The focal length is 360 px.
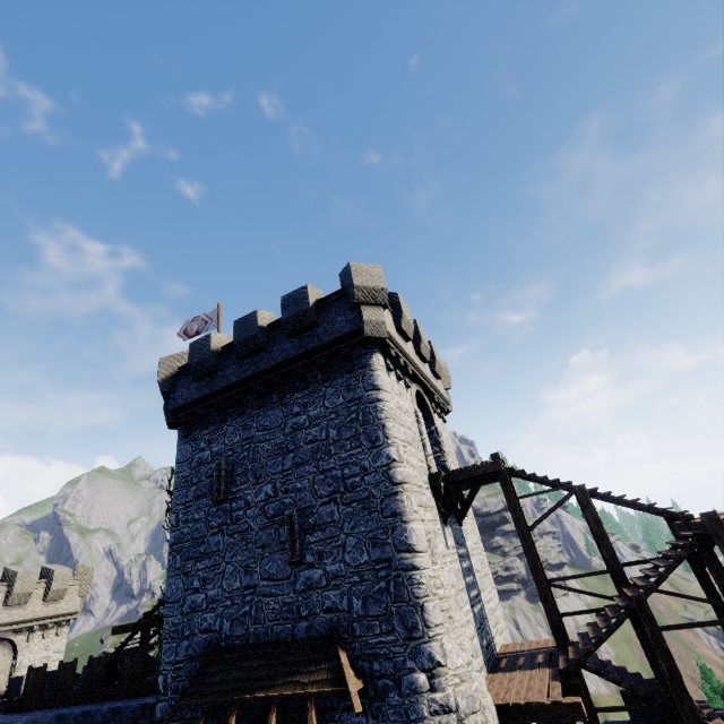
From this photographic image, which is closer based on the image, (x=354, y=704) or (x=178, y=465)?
(x=354, y=704)

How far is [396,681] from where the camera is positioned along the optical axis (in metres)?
8.90

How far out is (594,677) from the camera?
67562 millimetres

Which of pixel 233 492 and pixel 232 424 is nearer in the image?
pixel 233 492

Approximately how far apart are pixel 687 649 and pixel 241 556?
4130 inches

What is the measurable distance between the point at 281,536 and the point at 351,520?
2.61 metres

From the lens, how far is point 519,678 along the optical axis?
33.7 ft

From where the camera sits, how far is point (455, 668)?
8781mm

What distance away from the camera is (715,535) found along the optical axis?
9055mm

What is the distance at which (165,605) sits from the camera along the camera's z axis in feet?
42.0

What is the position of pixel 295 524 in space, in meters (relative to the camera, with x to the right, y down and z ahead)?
(-2.12, 5.19, 11.57)

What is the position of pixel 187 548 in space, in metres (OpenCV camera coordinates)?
(-6.42, 6.83, 13.29)

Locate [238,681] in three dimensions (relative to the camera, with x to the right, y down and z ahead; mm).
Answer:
(-3467, 8945, 10133)

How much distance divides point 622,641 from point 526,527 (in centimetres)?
9367

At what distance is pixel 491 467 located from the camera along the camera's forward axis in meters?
12.7

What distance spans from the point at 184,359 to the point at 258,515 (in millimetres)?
8712

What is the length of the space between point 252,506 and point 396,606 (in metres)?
5.88

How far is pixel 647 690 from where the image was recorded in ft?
33.0

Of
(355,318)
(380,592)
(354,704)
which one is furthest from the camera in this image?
(355,318)

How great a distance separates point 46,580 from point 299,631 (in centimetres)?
2553

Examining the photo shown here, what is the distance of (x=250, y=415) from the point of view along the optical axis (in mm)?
14383

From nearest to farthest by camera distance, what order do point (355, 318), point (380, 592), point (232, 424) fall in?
point (380, 592)
point (355, 318)
point (232, 424)

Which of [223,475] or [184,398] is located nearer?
[223,475]
